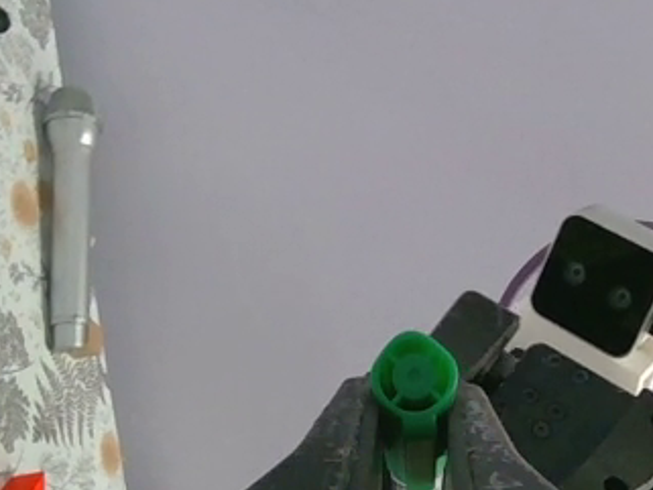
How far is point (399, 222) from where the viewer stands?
2.756 ft

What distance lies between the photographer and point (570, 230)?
29.5cm

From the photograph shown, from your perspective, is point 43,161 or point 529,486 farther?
point 43,161

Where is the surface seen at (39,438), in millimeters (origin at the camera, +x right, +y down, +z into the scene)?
(-219, 150, 695)

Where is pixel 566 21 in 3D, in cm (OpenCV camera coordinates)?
(23.0, -21.2, 82.1)

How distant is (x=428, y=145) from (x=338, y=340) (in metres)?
0.21

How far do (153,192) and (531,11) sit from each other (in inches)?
15.87

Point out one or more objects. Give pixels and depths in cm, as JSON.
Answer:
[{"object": "green marker", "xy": [413, 377], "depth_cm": 12.6}]

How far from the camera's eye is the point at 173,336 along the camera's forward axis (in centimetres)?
86.9

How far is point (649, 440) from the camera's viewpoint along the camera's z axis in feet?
0.85

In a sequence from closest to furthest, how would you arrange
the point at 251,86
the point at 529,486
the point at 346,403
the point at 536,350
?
the point at 529,486, the point at 346,403, the point at 536,350, the point at 251,86

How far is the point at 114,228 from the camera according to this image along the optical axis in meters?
0.88

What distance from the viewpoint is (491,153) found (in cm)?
82.9

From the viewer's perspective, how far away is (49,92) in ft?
2.72

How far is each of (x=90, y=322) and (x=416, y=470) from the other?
2.163 ft

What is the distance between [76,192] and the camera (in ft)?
2.55

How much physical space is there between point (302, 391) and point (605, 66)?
0.43 m

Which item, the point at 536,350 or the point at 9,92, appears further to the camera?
the point at 9,92
